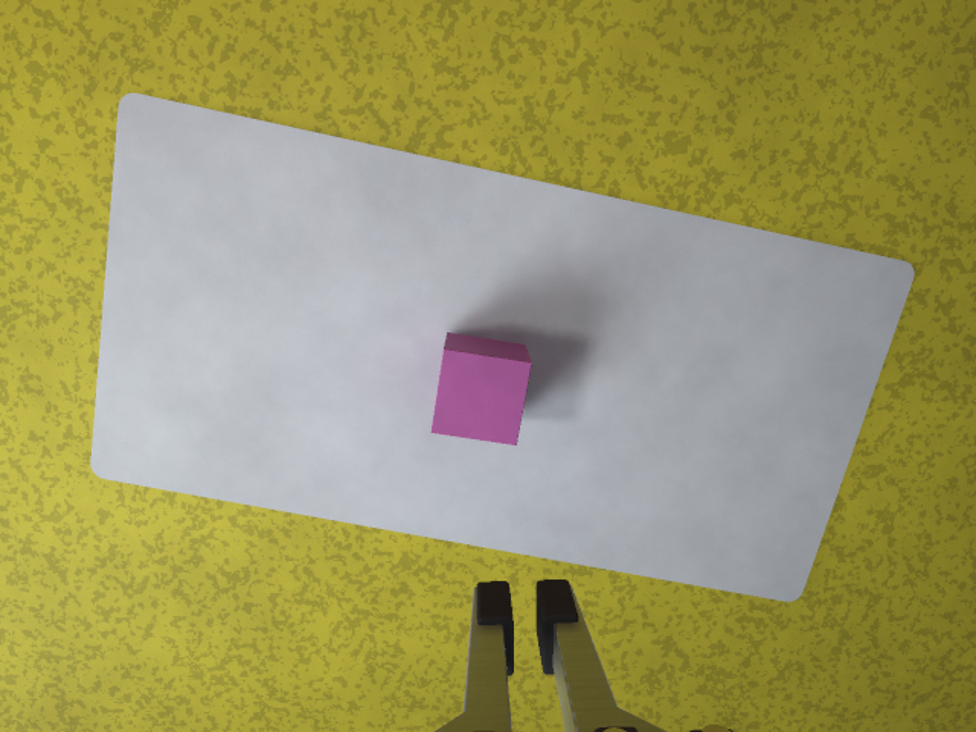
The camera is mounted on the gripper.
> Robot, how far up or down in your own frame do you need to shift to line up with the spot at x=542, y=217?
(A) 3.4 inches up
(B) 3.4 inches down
A
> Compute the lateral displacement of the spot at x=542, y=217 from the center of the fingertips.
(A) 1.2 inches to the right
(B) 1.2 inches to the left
A
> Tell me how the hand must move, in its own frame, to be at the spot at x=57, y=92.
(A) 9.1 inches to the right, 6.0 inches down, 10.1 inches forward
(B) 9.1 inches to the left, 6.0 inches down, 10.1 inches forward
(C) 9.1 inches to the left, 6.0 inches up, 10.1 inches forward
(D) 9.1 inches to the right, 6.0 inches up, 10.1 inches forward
C
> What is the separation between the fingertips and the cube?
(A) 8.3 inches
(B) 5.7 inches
A
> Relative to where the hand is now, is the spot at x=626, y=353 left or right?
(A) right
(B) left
A
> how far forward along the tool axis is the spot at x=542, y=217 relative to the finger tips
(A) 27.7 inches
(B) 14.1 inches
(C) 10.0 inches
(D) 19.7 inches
C
